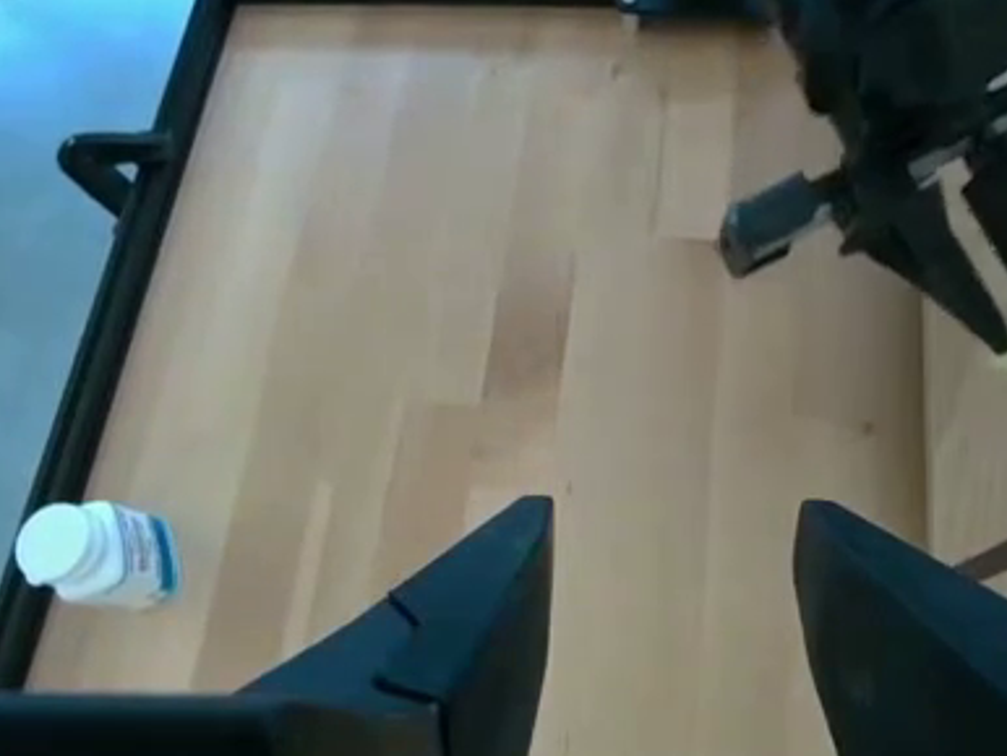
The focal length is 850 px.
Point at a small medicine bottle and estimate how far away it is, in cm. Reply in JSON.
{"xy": [92, 546], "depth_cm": 42.5}
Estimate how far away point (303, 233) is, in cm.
56.7
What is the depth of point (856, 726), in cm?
8.6
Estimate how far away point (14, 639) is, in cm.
47.7
